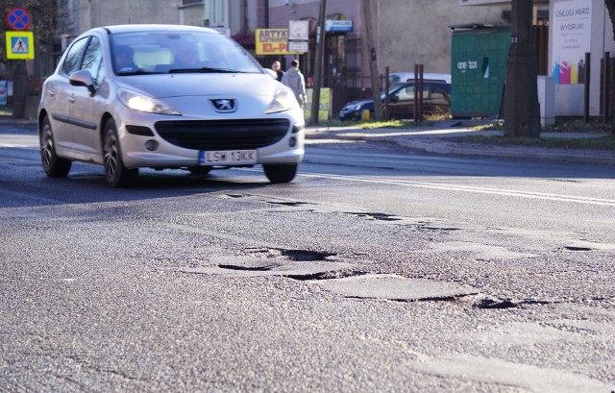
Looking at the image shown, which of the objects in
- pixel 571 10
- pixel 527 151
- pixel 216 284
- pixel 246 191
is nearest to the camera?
pixel 216 284

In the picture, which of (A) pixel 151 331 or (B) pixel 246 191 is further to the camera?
(B) pixel 246 191

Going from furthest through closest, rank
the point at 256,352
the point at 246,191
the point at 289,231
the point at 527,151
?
the point at 527,151 > the point at 246,191 > the point at 289,231 > the point at 256,352

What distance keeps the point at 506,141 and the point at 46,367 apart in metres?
17.4

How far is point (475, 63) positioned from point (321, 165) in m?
19.0

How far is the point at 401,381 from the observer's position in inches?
156

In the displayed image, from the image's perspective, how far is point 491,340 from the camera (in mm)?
4559

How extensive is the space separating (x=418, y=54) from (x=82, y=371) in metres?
43.7

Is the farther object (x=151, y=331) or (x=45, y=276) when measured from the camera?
(x=45, y=276)

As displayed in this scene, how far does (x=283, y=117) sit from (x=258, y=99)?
313mm

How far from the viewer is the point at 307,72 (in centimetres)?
5119

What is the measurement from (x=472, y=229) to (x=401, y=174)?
5.71 metres

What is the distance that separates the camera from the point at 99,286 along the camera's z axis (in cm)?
593

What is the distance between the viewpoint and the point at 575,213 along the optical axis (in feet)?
29.3

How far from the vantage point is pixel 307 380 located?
4.00 m

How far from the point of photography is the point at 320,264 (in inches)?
256

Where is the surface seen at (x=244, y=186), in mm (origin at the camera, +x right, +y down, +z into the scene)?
(-633, -97, 11609)

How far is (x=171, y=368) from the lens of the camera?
4199 mm

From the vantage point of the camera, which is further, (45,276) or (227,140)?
(227,140)

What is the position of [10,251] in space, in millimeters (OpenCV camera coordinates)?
(-1869, 344, 7254)

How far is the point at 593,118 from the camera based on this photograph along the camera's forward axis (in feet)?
92.5

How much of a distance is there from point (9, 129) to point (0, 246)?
2827 cm

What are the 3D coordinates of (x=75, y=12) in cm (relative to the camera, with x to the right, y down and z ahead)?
(-1338, -1058, 6656)
